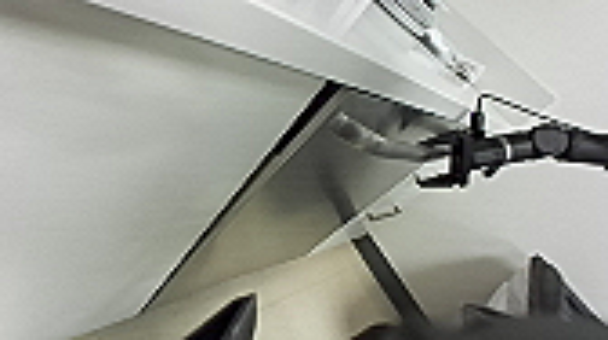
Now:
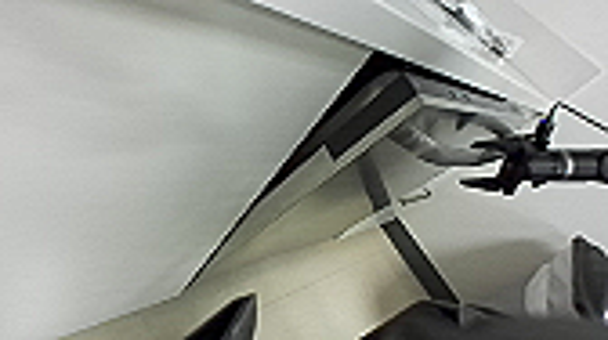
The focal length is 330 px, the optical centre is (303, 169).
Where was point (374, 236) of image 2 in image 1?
[345, 252]
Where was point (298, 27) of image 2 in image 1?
[251, 57]
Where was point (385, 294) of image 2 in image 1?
[354, 310]
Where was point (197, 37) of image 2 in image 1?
[144, 66]
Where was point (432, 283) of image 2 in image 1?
[399, 298]
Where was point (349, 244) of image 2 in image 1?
[320, 258]
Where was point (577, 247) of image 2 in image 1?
[534, 265]
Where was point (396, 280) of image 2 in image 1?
[364, 294]
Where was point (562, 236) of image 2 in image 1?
[522, 254]
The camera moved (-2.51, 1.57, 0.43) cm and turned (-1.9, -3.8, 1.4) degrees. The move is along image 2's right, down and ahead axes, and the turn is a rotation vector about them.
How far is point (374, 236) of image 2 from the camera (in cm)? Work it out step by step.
Same point in image 1: (345, 252)
Lens distortion: small
Corrected for the turn = (345, 252) rotated by (1.9, 3.8, -1.4) degrees = (369, 240)
Disparity in x = 369 - 374 = -5 px, too small to triangulate
Depth by eye ~ 159.6 cm
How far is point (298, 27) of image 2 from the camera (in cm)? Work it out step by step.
Same point in image 1: (251, 57)
Lens distortion: small
Corrected for the turn = (251, 57) rotated by (1.9, 3.8, -1.4) degrees = (270, 47)
Disparity in x = 270 - 298 = -28 px
Pixels from centre = 270 - 303 = -33 px
Depth = (focal length * move right - pixels from centre * move ahead) / disparity = (330 * (-2.51) - (-33) * 0.43) / (-28) = (-828.3 - (-14.19)) / (-28) = -814.11 / (-28) = 29.1 cm
